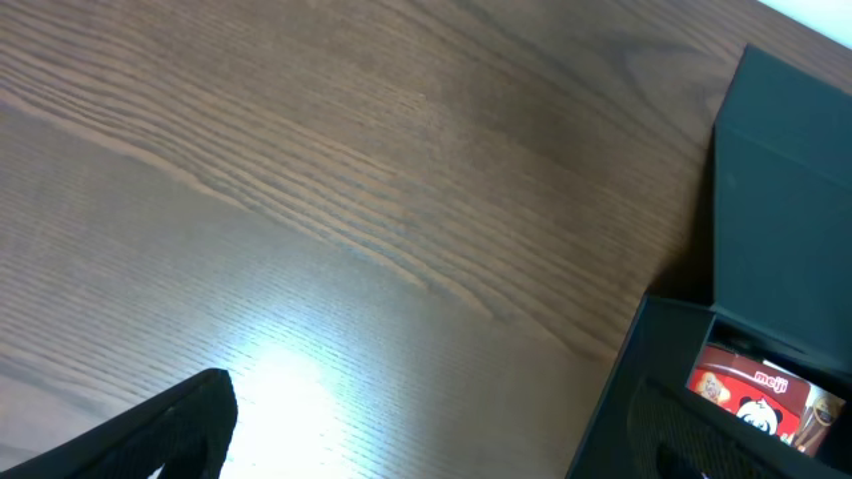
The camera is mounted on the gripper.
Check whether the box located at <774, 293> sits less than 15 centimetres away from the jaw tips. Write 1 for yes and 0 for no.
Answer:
0
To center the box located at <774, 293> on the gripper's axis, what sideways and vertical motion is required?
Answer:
right by 25.2 centimetres; down by 10.0 centimetres
